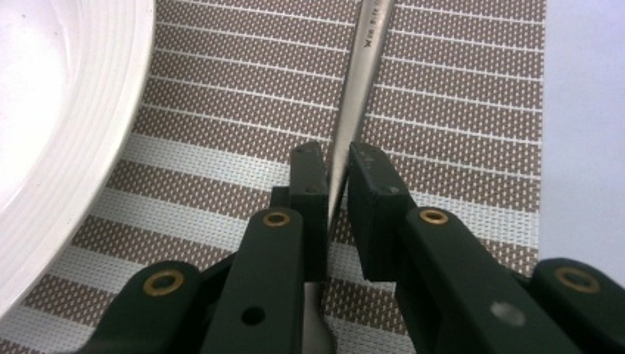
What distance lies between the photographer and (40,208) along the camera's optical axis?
83 millimetres

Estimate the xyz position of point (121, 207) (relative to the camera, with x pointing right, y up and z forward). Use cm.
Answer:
(-6.9, -1.1, 11.5)

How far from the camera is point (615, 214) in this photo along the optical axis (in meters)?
0.103

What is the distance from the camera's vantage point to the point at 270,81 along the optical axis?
12.5 centimetres

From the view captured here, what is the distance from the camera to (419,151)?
0.113m

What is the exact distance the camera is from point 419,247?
0.064 m

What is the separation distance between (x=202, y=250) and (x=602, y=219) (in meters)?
0.132

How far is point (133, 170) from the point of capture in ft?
0.390

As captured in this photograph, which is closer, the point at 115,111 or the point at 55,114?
the point at 115,111

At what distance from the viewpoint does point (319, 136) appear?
4.57 inches

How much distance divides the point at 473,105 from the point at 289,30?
78 millimetres

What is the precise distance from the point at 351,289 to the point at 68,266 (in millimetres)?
98

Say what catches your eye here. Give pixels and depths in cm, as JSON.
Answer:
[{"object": "metal fork", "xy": [366, 44], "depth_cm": 12.1}]

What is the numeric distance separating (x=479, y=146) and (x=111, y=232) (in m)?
0.134

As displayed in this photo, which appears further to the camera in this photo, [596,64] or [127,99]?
[596,64]

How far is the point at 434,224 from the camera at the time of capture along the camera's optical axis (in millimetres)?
68

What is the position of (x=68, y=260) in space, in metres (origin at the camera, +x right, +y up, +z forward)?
(-0.085, -0.029, 0.111)
